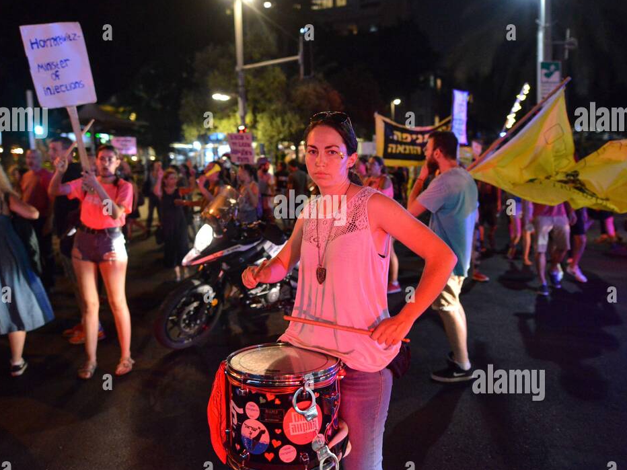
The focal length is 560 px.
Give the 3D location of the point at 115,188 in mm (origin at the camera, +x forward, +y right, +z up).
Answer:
(4848, -1705, 398)

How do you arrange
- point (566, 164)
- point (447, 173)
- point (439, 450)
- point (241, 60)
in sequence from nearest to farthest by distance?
point (439, 450), point (447, 173), point (566, 164), point (241, 60)

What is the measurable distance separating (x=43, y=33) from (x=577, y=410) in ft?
17.4

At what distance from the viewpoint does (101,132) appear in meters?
20.4

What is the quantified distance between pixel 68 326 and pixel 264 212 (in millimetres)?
2880

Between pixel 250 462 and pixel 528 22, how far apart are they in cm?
2680

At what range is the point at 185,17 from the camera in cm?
3781

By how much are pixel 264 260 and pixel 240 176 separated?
129 inches

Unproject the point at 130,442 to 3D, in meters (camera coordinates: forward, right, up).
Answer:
(3.79, -1.24, -1.40)

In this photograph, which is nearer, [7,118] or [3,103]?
[7,118]

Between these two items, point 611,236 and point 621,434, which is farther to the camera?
point 611,236

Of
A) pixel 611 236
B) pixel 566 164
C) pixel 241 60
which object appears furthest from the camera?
pixel 241 60

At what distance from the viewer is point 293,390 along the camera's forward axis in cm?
211

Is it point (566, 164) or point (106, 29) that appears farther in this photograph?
point (106, 29)

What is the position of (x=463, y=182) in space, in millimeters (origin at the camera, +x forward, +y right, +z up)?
(4530, 1204, 419)

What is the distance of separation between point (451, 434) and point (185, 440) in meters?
1.81

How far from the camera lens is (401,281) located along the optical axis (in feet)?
28.9

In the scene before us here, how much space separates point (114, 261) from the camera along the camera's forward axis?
4.70 metres

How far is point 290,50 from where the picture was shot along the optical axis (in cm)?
3335

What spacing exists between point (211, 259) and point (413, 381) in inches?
88.6

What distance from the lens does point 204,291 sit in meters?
5.66

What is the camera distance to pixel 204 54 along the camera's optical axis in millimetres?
26361

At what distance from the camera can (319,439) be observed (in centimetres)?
216
